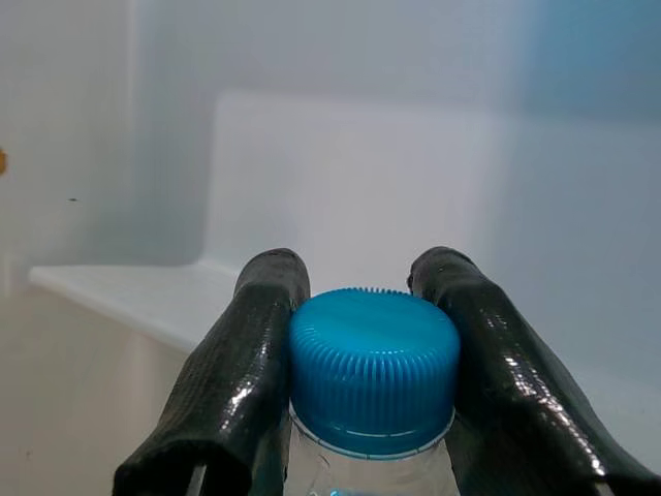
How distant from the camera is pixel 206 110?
23.0 cm

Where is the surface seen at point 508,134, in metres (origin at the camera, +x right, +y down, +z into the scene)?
(0.068, -0.042, 0.154)

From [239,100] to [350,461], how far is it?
0.195m

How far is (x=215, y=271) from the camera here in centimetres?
24.1

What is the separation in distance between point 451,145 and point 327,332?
124 mm

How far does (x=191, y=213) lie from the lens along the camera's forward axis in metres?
0.249

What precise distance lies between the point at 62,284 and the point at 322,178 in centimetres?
16.0

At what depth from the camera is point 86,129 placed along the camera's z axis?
0.246 meters

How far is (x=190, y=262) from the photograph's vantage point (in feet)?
0.820

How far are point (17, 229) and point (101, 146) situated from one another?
0.067m

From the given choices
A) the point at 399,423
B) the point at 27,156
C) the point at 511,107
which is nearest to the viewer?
the point at 399,423

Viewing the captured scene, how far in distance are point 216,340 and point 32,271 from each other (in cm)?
23.1

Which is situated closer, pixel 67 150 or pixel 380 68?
pixel 380 68

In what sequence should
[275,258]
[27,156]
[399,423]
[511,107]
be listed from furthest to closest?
[27,156]
[511,107]
[275,258]
[399,423]

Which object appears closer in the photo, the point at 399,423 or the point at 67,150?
the point at 399,423

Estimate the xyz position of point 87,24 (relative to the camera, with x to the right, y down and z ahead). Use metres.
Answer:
(-0.135, -0.125, 0.230)

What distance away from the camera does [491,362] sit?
60 millimetres

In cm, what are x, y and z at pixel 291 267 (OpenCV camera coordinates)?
(-0.8, 0.4, 8.9)

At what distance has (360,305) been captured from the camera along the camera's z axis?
0.076 meters

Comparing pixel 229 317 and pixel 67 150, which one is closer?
pixel 229 317

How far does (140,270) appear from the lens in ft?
0.817

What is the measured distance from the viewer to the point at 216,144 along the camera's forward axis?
0.756 ft
